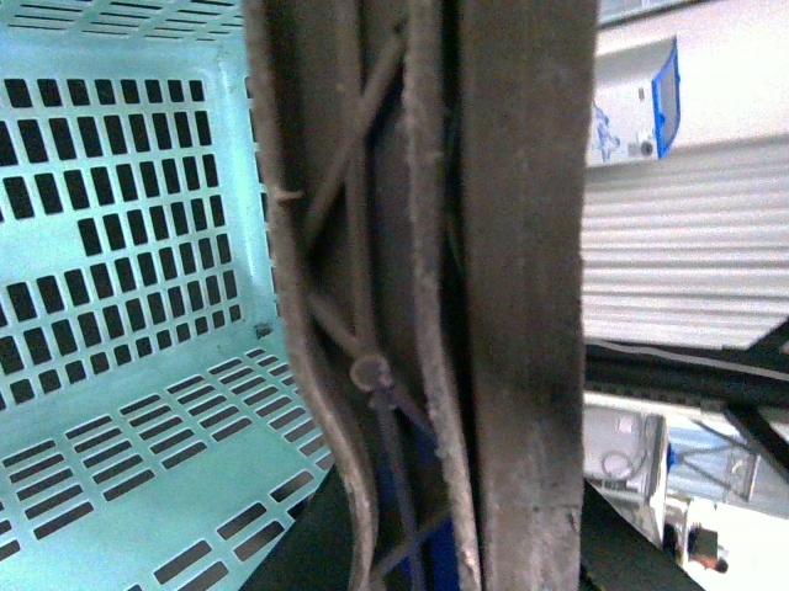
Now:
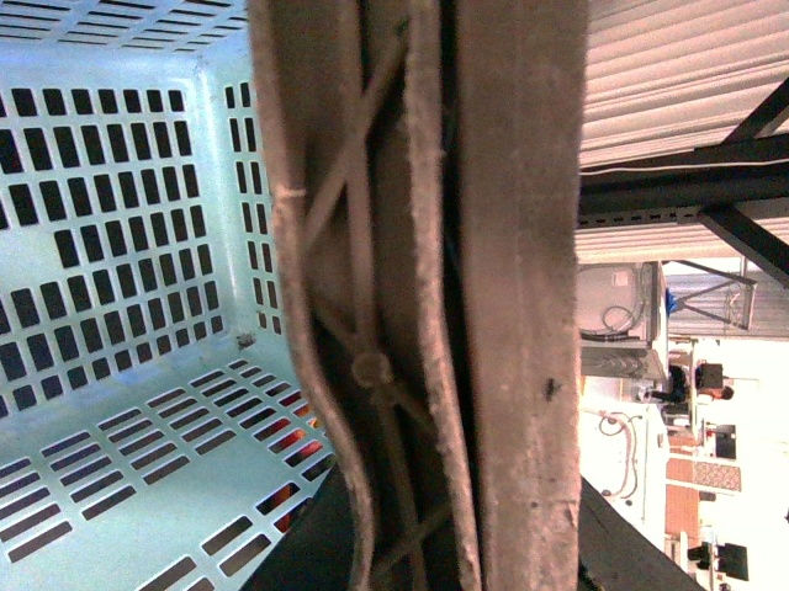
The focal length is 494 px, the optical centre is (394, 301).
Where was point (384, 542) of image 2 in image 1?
on the gripper
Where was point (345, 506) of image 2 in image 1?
on the gripper
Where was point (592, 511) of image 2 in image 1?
on the gripper
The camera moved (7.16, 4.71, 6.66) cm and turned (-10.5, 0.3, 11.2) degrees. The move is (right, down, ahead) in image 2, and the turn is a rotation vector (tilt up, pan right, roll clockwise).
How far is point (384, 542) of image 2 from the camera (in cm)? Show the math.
In image 1: it moves with the camera, so can't triangulate
Estimated depth ≈ 6.3 cm
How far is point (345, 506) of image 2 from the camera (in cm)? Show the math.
In image 1: it moves with the camera, so can't triangulate
Estimated depth ≈ 6.6 cm
